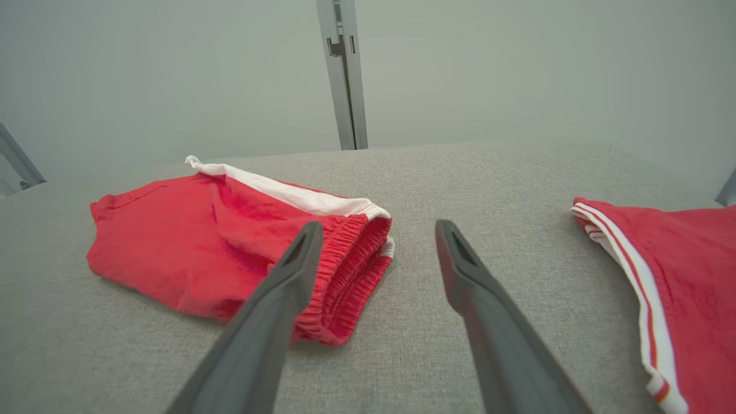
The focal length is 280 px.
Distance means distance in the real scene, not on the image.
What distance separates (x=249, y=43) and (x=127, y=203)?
47.0 cm

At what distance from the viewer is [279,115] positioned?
2.321 ft

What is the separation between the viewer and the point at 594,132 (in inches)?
26.37

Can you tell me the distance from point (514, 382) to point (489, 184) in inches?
11.21

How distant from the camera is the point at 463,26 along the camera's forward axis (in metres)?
0.574

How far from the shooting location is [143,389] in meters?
0.171

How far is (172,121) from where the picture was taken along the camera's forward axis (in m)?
0.728

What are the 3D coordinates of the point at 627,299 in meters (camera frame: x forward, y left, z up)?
(0.190, -0.177, -0.064)

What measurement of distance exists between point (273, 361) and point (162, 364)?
177mm

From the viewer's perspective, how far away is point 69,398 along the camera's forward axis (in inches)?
6.66

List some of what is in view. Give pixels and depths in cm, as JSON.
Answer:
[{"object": "garment", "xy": [190, 241], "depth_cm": 25.1}]

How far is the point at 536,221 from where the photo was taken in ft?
0.852

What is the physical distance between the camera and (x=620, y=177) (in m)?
0.319

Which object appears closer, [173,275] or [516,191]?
[173,275]

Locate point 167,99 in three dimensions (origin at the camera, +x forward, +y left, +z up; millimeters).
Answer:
(697, 505, 266)

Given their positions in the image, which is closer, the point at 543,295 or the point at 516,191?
the point at 543,295

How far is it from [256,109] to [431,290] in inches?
26.05

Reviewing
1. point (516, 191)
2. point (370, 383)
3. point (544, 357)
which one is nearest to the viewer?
point (544, 357)
